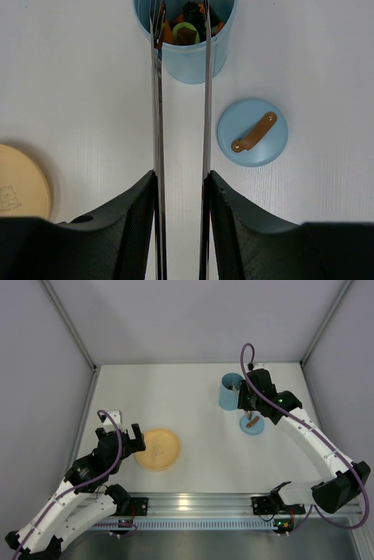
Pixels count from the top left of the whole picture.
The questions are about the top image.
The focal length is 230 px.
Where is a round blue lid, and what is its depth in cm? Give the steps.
Location: (252, 131)
Opposite edges: (216, 132), (288, 132)
Apparent size = 288 - 216 = 72 px
Actual size: about 10.6 cm
Depth = focal length * actual size / apparent size = 230 * 10.6 / 72 = 33.9 cm
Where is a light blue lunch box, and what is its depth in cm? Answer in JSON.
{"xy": [186, 55], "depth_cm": 24.1}
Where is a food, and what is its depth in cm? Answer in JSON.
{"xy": [186, 32], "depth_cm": 28.5}
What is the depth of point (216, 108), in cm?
37.2
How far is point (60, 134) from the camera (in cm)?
39.8
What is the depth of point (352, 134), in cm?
35.3
